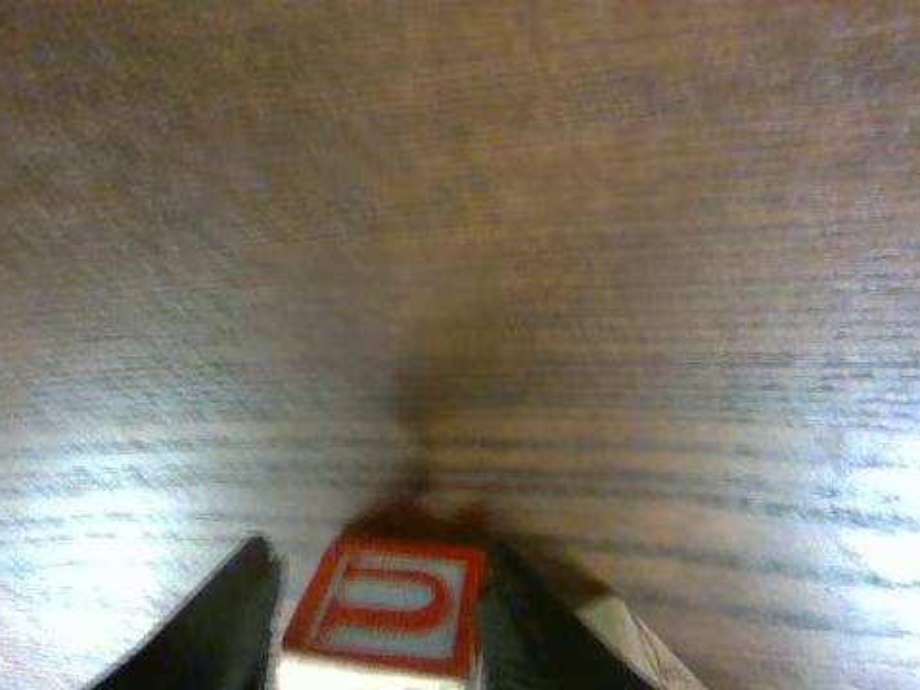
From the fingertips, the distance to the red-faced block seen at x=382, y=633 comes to 0.9 centimeters.
